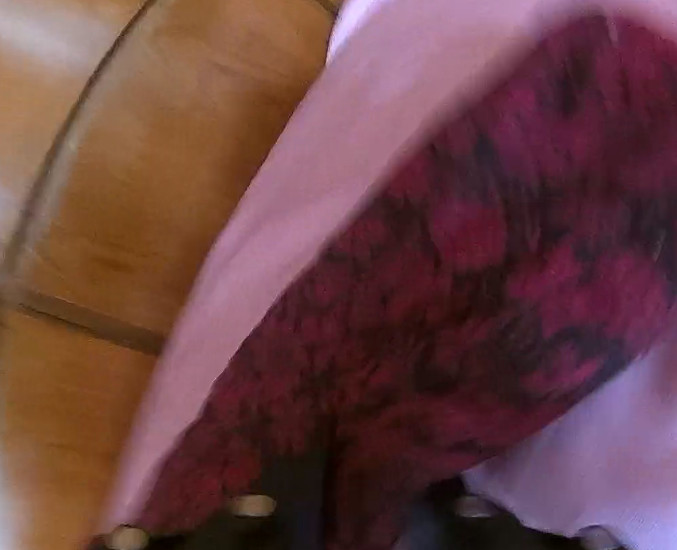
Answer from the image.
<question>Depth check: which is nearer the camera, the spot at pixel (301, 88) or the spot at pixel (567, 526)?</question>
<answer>spot at pixel (567, 526)</answer>
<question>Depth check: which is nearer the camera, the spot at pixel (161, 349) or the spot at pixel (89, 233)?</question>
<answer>spot at pixel (89, 233)</answer>
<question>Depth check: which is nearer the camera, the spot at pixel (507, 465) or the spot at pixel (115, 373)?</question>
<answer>spot at pixel (507, 465)</answer>
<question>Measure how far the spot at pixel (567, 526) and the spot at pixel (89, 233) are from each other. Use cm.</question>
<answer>39.8</answer>
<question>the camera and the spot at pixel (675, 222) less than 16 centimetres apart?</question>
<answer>yes</answer>
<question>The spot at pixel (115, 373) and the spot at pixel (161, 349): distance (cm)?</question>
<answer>5.6</answer>
